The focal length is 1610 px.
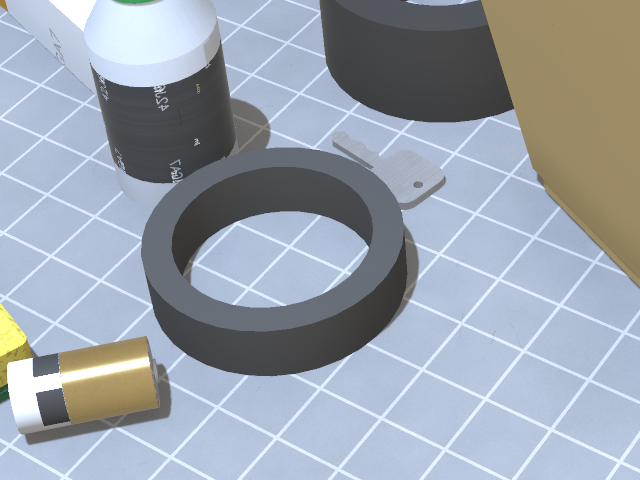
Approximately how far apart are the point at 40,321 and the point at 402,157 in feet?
0.528

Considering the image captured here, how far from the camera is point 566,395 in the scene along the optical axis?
1.853 ft

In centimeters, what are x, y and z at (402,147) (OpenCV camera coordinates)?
(3.4, -3.8, 66.8)

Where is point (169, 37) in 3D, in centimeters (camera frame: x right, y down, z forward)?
(-5.6, -7.6, 60.0)

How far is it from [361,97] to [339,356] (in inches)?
5.78

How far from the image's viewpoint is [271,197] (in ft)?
2.102

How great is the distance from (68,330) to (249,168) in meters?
0.094

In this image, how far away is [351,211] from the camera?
0.627m

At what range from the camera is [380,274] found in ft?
1.909

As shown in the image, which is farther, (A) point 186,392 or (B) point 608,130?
(A) point 186,392

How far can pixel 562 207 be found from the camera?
630 millimetres

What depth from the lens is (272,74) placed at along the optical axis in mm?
711

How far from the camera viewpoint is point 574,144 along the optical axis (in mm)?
569

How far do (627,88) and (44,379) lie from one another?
0.223m

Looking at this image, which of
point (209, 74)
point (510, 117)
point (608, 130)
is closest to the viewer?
point (608, 130)

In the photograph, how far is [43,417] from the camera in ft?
1.835

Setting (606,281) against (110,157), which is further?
(110,157)
